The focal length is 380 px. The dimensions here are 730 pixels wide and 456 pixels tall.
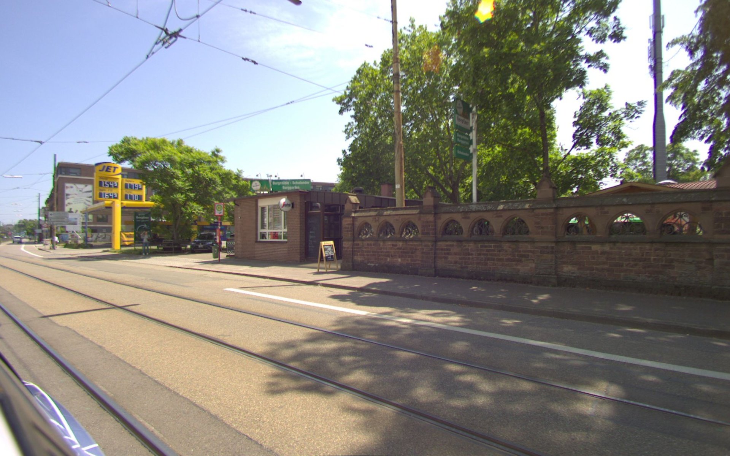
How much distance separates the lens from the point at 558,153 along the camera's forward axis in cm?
1229

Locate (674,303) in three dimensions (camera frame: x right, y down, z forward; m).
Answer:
(6.63, 1.58, 7.99)

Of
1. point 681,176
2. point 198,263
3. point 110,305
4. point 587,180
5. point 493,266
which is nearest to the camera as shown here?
point 110,305

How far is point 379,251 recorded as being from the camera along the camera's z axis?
44.3ft

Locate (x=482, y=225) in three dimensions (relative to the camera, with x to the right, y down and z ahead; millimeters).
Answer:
(3649, -22, 11230)

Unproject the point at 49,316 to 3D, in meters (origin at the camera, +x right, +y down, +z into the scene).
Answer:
(-6.20, 1.74, 7.59)

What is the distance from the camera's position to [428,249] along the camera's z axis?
39.7 feet

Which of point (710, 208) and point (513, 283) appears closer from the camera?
point (710, 208)

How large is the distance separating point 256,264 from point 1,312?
40.9ft

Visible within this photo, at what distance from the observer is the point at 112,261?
27.8 meters

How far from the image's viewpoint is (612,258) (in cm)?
895

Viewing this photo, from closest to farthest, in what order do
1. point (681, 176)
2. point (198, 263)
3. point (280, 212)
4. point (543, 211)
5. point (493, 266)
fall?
point (543, 211), point (493, 266), point (280, 212), point (198, 263), point (681, 176)

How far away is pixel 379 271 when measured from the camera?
44.0 ft

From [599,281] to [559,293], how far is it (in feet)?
3.12

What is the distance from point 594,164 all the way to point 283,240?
13.8 meters

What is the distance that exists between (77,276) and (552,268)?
18.3 m

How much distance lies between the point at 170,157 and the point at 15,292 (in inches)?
667

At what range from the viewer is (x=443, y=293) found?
32.8 feet

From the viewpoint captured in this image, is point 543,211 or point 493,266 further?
point 493,266

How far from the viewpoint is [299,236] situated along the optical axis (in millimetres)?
18093

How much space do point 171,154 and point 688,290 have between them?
3005cm

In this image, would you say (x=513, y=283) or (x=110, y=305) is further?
(x=513, y=283)

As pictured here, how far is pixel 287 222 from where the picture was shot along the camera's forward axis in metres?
19.3
